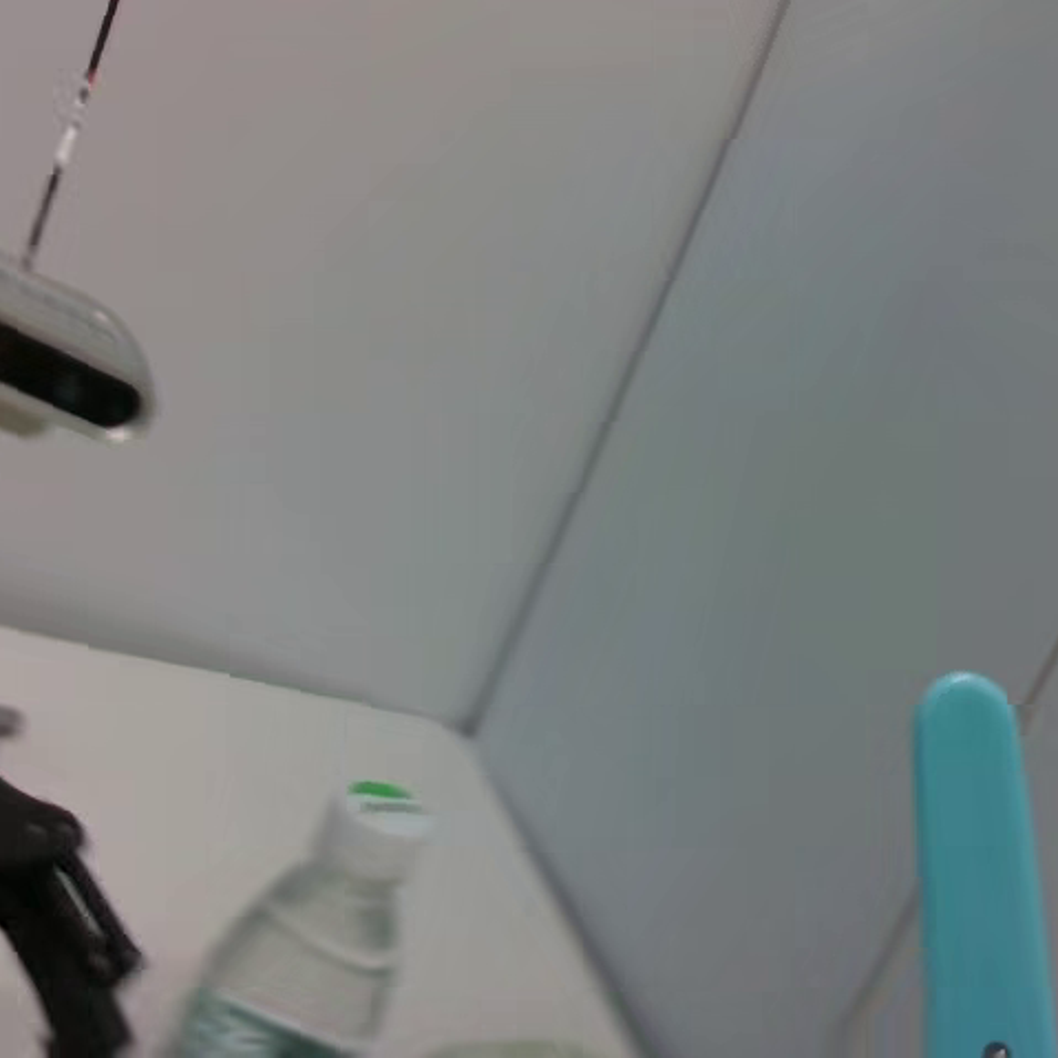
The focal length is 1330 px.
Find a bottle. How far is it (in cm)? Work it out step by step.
Pixel: (314, 946)
Edges: (252, 904), (396, 978)
Span in pixels = √((396 - 252)² + (978 - 904)²) = 162 px
Physical span ≈ 5.4 cm
Depth = focal length × physical span / span in pixels = 1330 × 5.4 / 162 = 44.3 cm
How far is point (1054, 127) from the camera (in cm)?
63.0
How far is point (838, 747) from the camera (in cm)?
63.0
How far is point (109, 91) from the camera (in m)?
0.72
